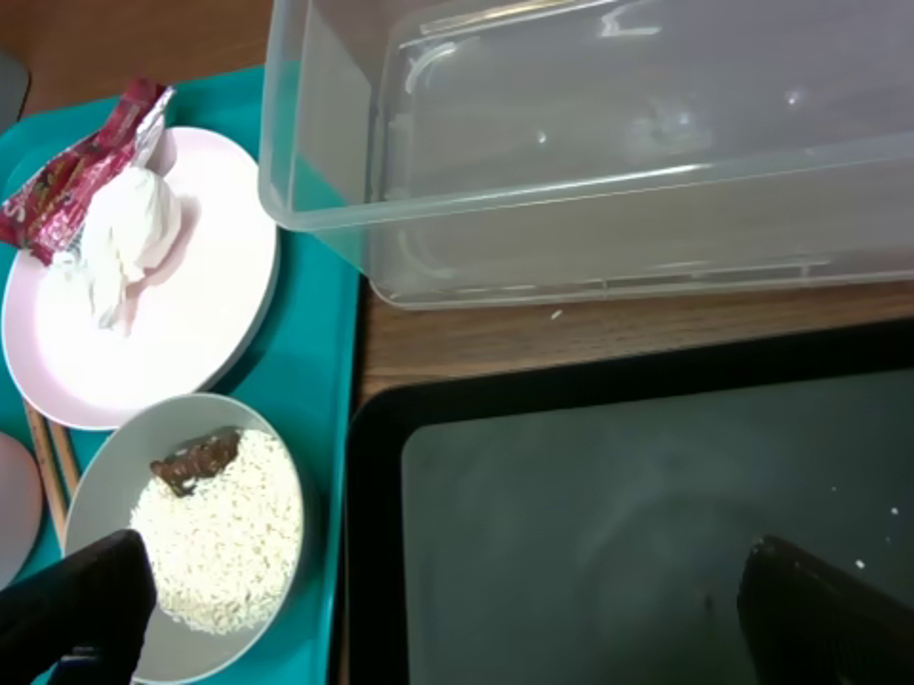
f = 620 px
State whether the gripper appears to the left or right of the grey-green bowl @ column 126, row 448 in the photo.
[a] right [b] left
[a]
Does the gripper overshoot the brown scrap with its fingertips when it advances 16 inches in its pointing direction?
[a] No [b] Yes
[b]
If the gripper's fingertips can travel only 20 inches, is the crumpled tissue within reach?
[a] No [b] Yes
[b]
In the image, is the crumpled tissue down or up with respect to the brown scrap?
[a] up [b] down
[a]
